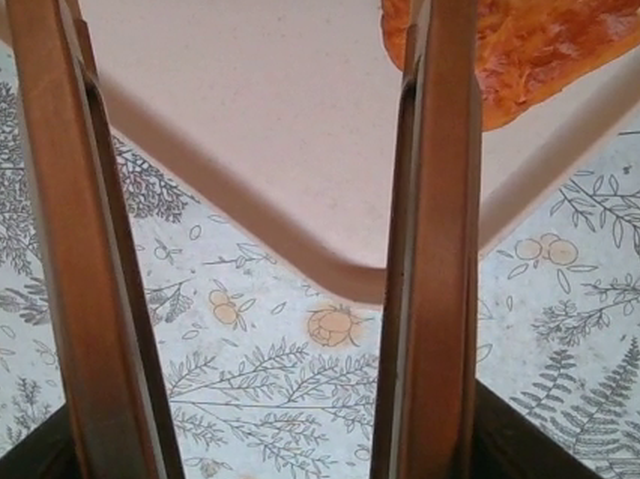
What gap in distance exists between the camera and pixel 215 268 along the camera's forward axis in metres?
0.235

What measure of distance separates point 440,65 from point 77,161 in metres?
0.046

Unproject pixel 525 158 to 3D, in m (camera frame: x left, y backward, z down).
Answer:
(-0.063, -0.186, -0.025)

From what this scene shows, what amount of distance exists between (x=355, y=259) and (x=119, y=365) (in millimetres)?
155

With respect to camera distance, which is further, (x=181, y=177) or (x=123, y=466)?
(x=181, y=177)

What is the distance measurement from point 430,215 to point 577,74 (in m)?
0.105

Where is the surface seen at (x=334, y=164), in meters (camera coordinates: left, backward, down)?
(-0.005, -0.200, -0.026)

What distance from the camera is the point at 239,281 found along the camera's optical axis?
9.24 inches

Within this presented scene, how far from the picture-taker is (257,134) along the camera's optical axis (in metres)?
0.202

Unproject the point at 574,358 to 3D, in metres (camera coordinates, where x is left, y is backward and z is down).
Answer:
(-0.089, -0.216, 0.041)

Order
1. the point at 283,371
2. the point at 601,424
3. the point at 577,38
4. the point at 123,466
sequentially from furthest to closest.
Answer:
the point at 283,371 → the point at 601,424 → the point at 577,38 → the point at 123,466

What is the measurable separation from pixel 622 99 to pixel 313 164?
0.310ft

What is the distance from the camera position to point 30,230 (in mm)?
249

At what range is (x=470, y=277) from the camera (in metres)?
0.072

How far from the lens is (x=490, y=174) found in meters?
0.190

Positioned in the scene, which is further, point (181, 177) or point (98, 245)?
point (181, 177)

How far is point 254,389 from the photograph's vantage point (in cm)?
25.8

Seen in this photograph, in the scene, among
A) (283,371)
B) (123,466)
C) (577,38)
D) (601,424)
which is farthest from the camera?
(283,371)

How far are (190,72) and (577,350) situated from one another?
166 mm

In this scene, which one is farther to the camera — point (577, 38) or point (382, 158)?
point (382, 158)

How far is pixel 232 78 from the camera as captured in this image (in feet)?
0.637

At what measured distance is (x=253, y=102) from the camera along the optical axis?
0.197 metres

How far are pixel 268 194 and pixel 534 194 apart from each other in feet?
0.289
